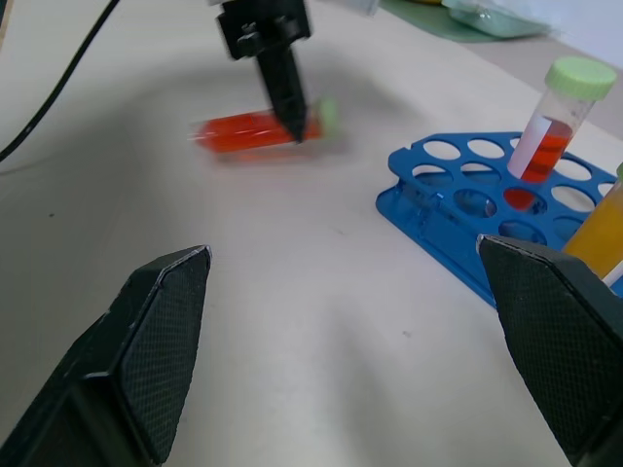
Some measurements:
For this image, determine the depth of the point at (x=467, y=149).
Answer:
About 289 millimeters from the camera.
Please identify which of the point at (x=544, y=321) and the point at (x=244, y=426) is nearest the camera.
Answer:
The point at (x=544, y=321) is in front.
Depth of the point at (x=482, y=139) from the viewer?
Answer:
Somewhere near 302 millimeters.
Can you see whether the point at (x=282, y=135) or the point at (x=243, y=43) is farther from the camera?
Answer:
The point at (x=282, y=135).
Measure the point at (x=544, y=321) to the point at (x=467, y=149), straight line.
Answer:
Close to 242 millimeters.
